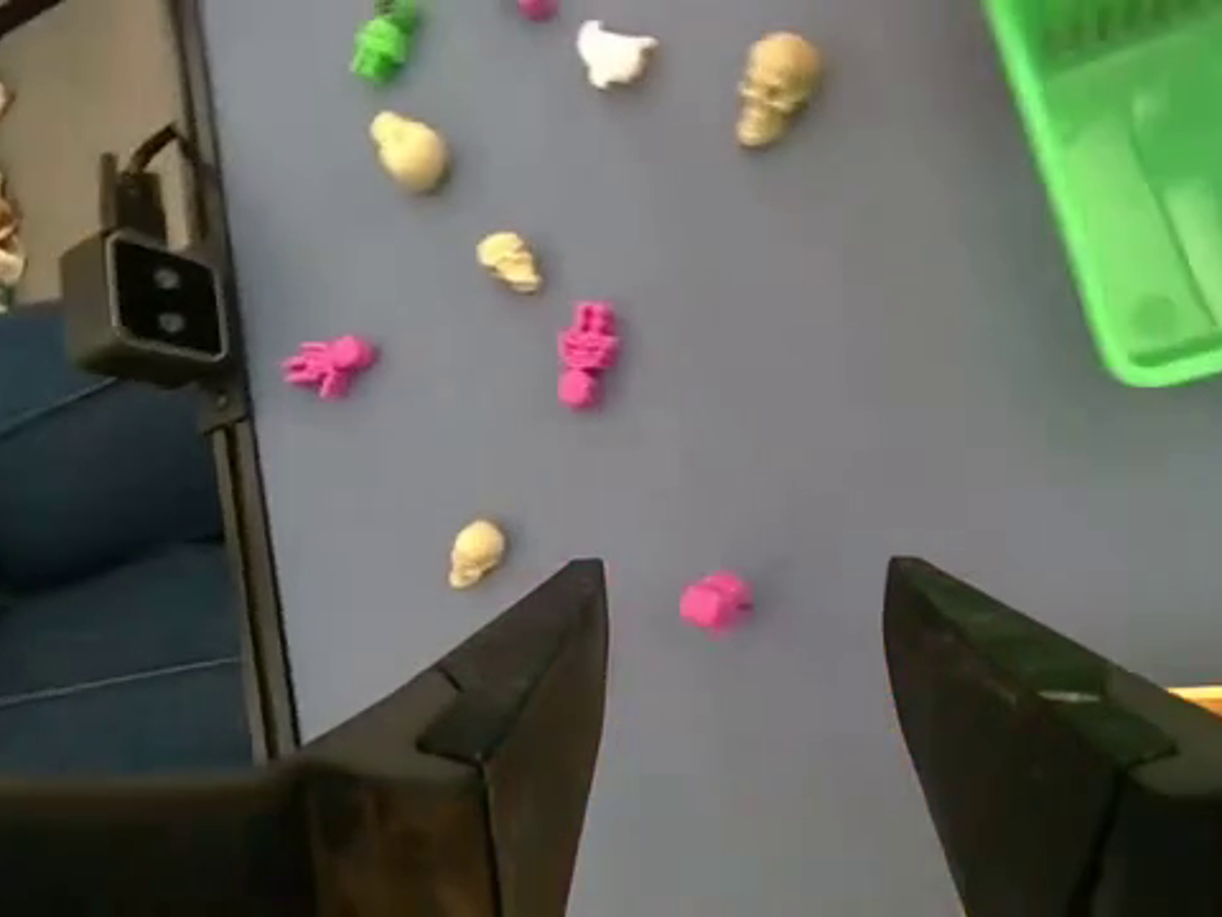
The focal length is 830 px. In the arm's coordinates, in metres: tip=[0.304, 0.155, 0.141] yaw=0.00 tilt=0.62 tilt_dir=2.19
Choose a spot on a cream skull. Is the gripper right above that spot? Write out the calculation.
Cream skull: at (785, 59)
Spot straight below the gripper: (897, 580)
Gap right in the picture ≈ -0.024 m
Gap up in the picture ≈ 0.154 m
Picture right, in the arm's axes = (cos(yaw), sin(yaw)) = (cos(0.00), sin(0.00)) = (1.000, 0.000)
Picture up, in the arm's axes = (-sin(yaw), cos(yaw)) = (0.000, 1.000)
Move = gap right × picture right + gap up × picture up = -0.024 × (1.000, 0.000) + 0.154 × (0.000, 1.000) = (-0.024, 0.154) m
Goal = tip + move = (0.304, 0.155) + (-0.024, 0.154) = (0.280, 0.309) m
Distance to move = √((-0.024)² + 0.154²) = 0.156 m
Lined up (within 0.02 m)? 0.156 ≥ 0.02, so no
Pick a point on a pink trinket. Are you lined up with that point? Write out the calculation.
Pink trinket: at (716, 599)
Spot straight below the gripper: (897, 580)
Gap right in the picture ≈ -0.043 m
Gap up in the picture ≈ -0.004 m
Picture right, in the arm's axes = (cos(yaw), sin(yaw)) = (cos(0.00), sin(0.00)) = (1.000, 0.000)
Picture up, in the arm's axes = (-sin(yaw), cos(yaw)) = (0.000, 1.000)
Move = gap right × picture right + gap up × picture up = -0.043 × (1.000, 0.000) + (-0.004) × (0.000, 1.000) = (-0.043, -0.004) m
Goal = tip + move = (0.304, 0.155) + (-0.043, -0.004) = (0.261, 0.151) m
Distance to move = √((-0.043)² + (-0.004)²) = 0.043 m
Lined up (within 0.02 m)? 0.043 ≥ 0.02, so no
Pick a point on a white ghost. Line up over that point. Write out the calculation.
White ghost: at (614, 52)
Spot straight below the gripper: (897, 580)
Gap right in the picture ≈ -0.083 m
Gap up in the picture ≈ 0.174 m
Picture right, in the arm's axes = (cos(yaw), sin(yaw)) = (cos(0.00), sin(0.00)) = (1.000, 0.000)
Picture up, in the arm's axes = (-sin(yaw), cos(yaw)) = (0.000, 1.000)
Move = gap right × picture right + gap up × picture up = -0.083 × (1.000, 0.000) + 0.174 × (0.000, 1.000) = (-0.083, 0.174) m
Goal = tip + move = (0.304, 0.155) + (-0.083, 0.174) = (0.221, 0.329) m
Distance to move = √((-0.083)² + 0.174²) = 0.193 m
Lined up before the move (within 0.02 m)? 0.193 ≥ 0.02, so no
